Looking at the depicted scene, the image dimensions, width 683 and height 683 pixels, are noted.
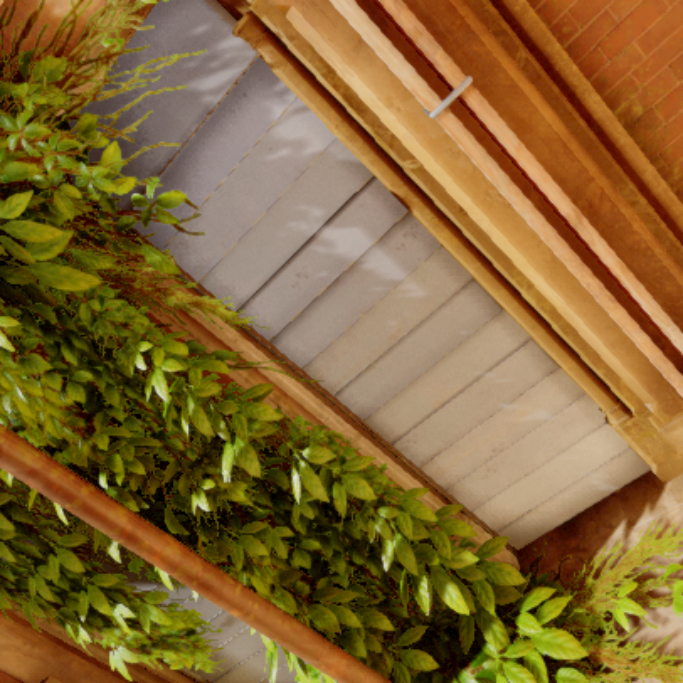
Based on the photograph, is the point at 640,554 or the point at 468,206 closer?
the point at 468,206

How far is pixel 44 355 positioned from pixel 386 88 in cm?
221

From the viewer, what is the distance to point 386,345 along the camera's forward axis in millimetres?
3324

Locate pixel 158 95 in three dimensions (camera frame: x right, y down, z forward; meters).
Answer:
(-0.90, -1.22, 2.58)

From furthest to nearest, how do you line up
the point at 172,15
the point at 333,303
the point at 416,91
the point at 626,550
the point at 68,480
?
1. the point at 626,550
2. the point at 333,303
3. the point at 68,480
4. the point at 172,15
5. the point at 416,91

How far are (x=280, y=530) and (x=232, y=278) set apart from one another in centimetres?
155

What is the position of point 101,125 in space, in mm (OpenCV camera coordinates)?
(-1142, -1032, 2493)

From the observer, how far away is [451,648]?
11.9ft

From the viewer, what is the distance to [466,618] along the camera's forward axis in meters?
3.59

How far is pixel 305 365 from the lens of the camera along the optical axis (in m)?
3.41

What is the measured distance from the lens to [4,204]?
255cm

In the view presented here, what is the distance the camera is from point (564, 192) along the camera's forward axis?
8.57 feet

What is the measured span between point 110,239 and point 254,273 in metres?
0.79

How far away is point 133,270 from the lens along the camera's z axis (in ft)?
10.1

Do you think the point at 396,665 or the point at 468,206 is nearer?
the point at 468,206

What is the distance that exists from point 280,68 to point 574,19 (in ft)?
4.94

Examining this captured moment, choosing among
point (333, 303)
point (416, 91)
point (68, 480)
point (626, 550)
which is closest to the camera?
point (416, 91)

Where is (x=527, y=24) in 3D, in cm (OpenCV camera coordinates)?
(85, -145, 239)

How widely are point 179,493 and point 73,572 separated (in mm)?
1089

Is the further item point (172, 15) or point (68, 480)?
point (68, 480)

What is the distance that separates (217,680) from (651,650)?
3668mm

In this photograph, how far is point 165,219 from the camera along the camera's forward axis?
2700 millimetres

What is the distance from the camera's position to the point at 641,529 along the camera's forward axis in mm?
3517
